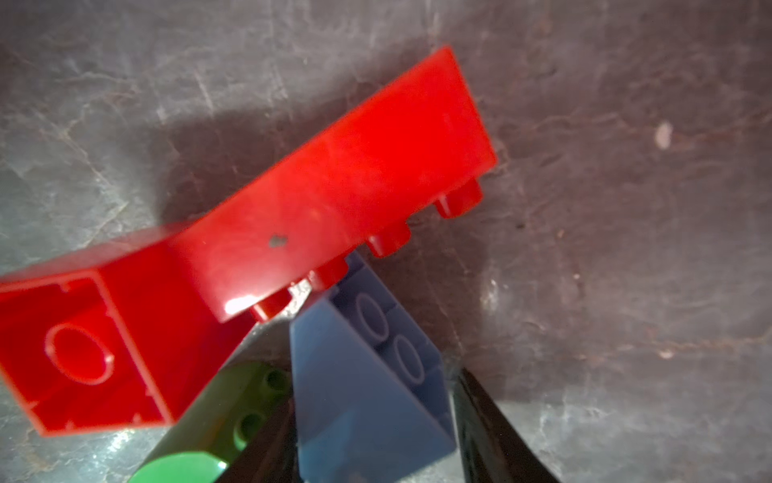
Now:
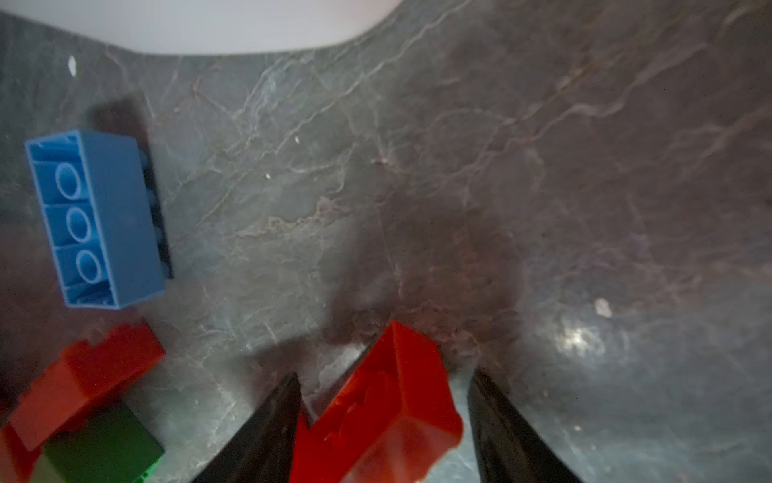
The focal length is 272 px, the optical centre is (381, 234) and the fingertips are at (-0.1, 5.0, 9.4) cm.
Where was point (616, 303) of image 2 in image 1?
[679, 131]
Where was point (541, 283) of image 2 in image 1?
[612, 88]
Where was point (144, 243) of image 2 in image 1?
out of view
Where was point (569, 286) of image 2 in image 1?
[641, 100]
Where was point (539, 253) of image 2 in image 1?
[627, 43]
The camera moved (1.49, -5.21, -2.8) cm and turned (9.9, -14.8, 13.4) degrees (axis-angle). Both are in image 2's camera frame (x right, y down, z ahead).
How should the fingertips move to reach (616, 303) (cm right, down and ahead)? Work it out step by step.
In image 1: (679, 131)
Lens distortion: small
With the camera's turn undone = (679, 131) rotated by (-9.9, 14.8, -13.4) degrees = (811, 59)
Shift in y = 59 − 303 = -244 px
Pixels from centre = 59 − 234 = -175 px
Depth = (focal length × move down − pixels from centre × move ahead) / shift = (272 × (-5.21) − (-175) × (-2.8)) / (-244) = (-1417.12 − 490) / (-244) = -1907.12 / (-244) = 7.8 cm
Right of the camera = (x − centre x) × depth / focal length = (616 − 381) × 7.8 / 272 = 6.7 cm
Down from the camera = (y − centre y) × depth / focal length = (303 − 234) × 7.8 / 272 = 2.0 cm
From the fingertips = (right, down, depth) − fingertips = (6.7, 2.0, 7.8) − (-0.1, 5.0, 9.4) = (6.8, -3.0, -1.6) cm
Between the fingers? no
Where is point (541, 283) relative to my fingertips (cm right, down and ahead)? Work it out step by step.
In image 1: (612, 88)
Lens distortion: small
With the camera's turn undone = (612, 88) rotated by (-9.9, 14.8, -13.4) degrees = (684, 48)
Shift in y = 48 − 283 = -235 px
Pixels from centre = 48 − 234 = -186 px
Depth = (focal length × move down − pixels from centre × move ahead) / shift = (272 × (-5.21) − (-186) × (-2.8)) / (-235) = (-1417.12 − 520.8) / (-235) = -1937.92 / (-235) = 8.2 cm
Right of the camera = (x − centre x) × depth / focal length = (541 − 381) × 8.2 / 272 = 4.8 cm
Down from the camera = (y − centre y) × depth / focal length = (283 − 234) × 8.2 / 272 = 1.5 cm
From the fingertips = (right, down, depth) − fingertips = (4.8, 1.5, 8.2) − (-0.1, 5.0, 9.4) = (4.9, -3.5, -1.2) cm
Between the fingers? no
